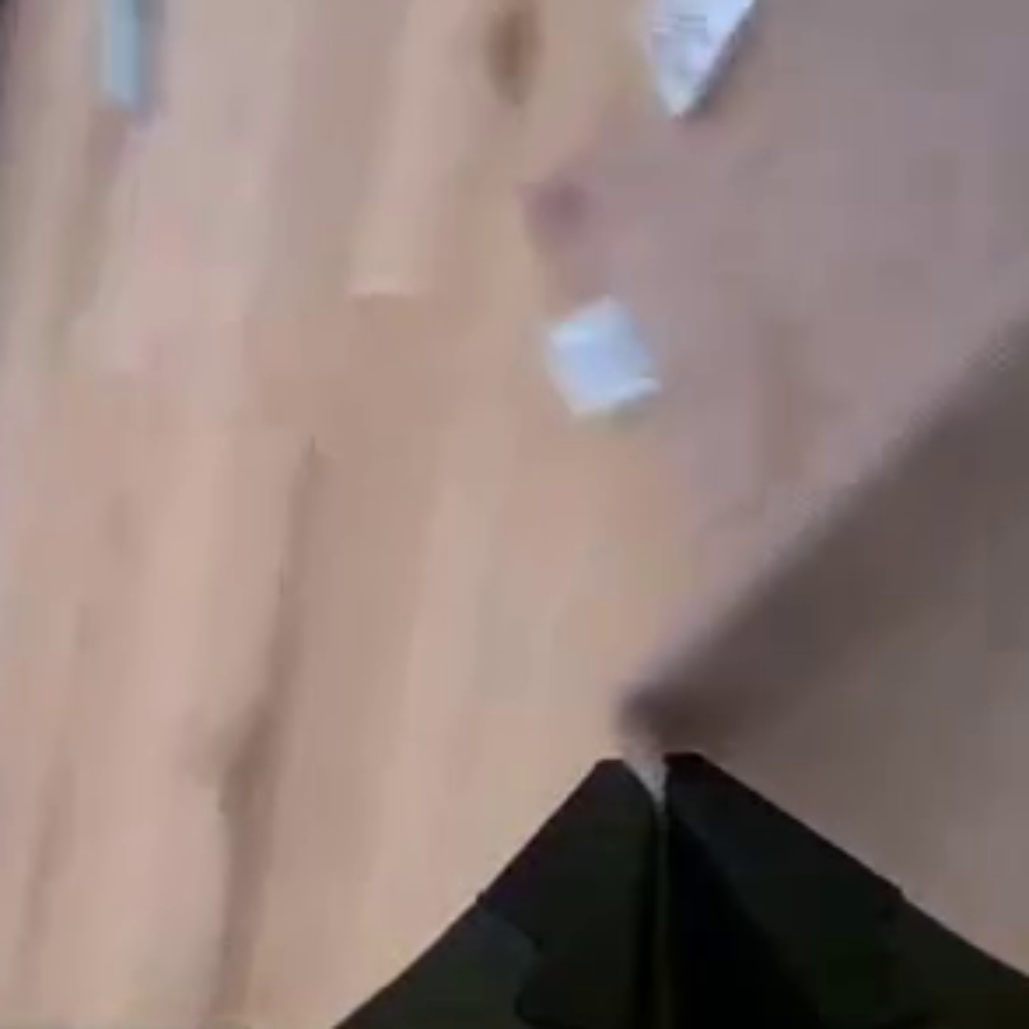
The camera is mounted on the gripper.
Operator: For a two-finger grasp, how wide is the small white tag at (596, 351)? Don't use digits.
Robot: twenty-four millimetres
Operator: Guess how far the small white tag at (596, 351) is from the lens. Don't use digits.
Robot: two hundred ninety-four millimetres
